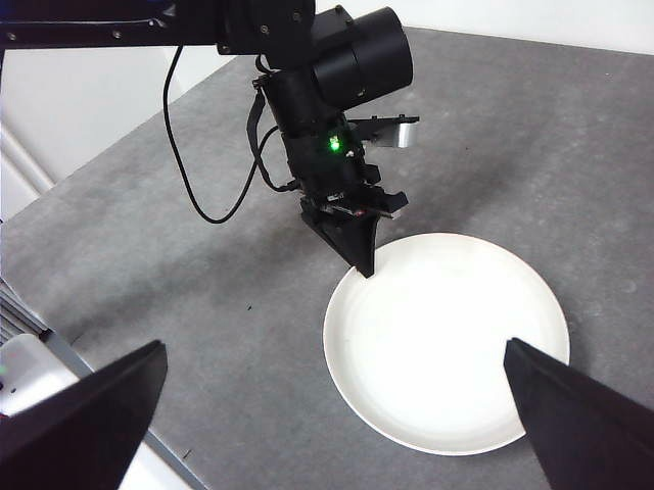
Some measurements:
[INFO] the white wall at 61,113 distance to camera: 129.9 centimetres.
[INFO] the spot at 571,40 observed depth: 71.1 centimetres.
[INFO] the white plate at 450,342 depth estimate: 43.0 centimetres.
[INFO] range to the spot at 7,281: 63.3 centimetres.
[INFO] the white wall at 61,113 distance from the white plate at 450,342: 131.4 centimetres.
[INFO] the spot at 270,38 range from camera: 31.6 centimetres.
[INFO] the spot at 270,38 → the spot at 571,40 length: 59.3 centimetres.
